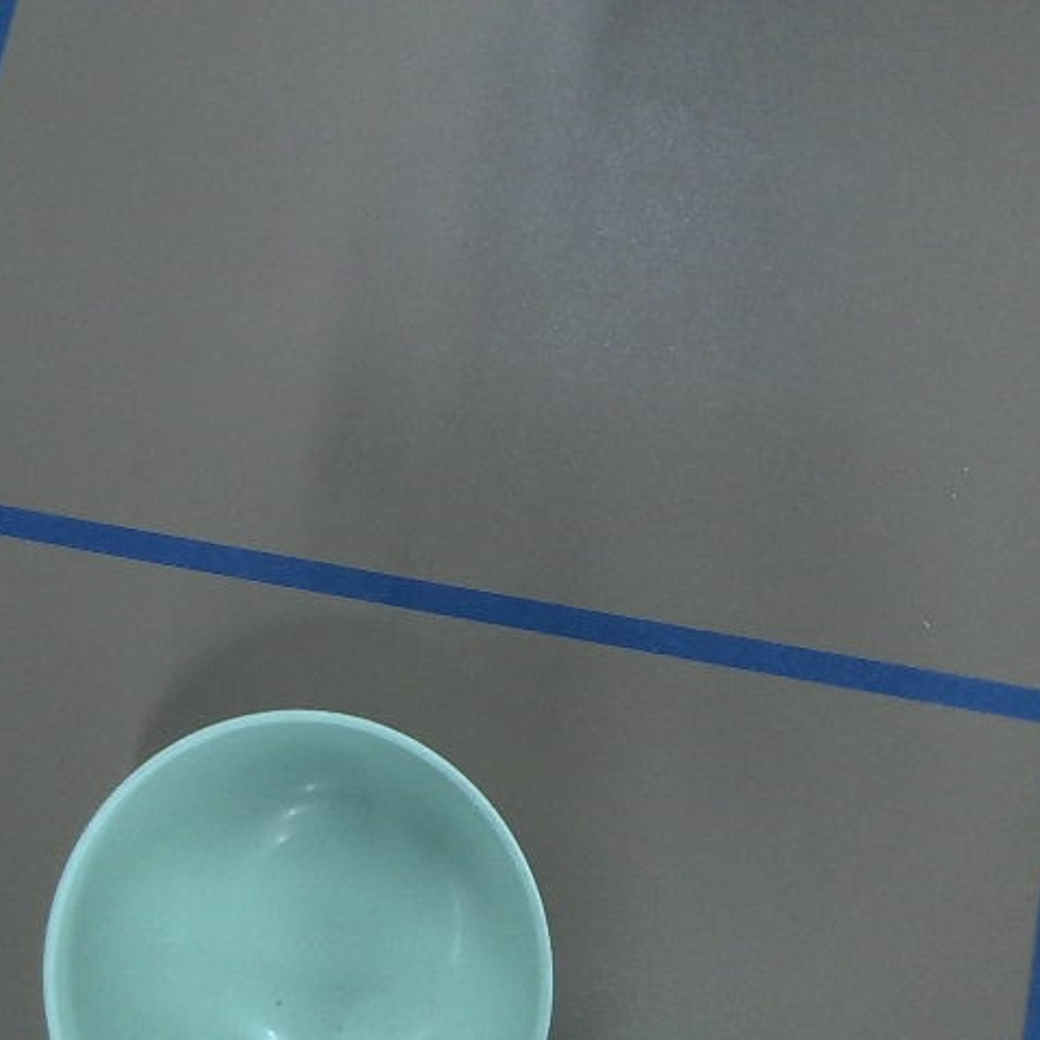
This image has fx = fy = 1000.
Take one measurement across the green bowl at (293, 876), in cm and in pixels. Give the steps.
True size: about 12.5 cm
Edges: (63, 875), (531, 875)
Size in pixels = 531 - 63 = 468 px
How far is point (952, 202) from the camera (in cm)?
32.6
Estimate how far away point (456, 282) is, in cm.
33.5
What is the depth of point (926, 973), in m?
0.30
